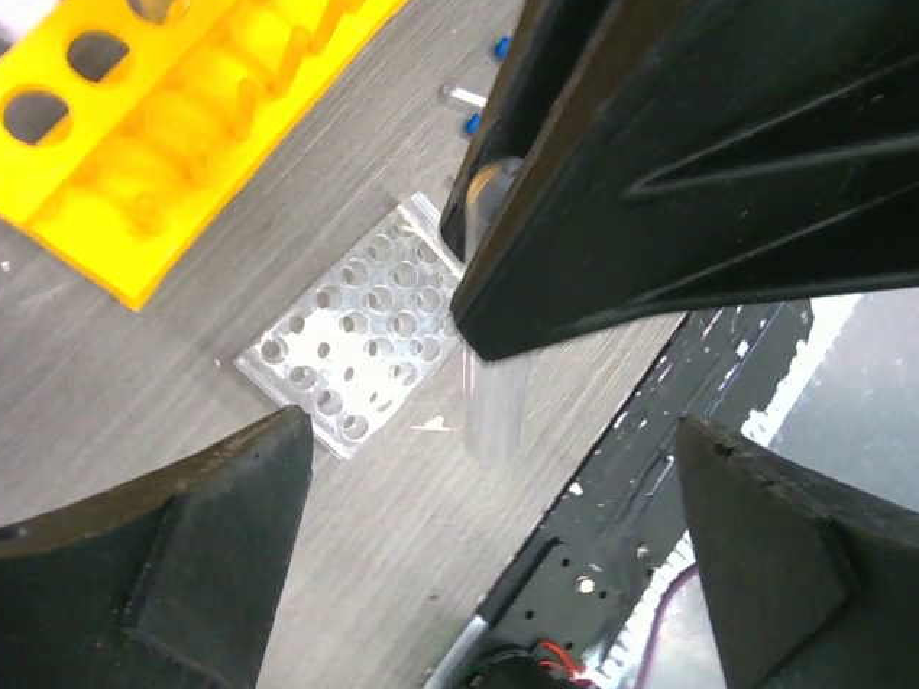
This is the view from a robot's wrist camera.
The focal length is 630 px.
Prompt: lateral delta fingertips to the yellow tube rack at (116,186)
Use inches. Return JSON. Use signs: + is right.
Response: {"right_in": -7.1}

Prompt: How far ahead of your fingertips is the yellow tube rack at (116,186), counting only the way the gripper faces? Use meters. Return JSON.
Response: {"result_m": 0.166}

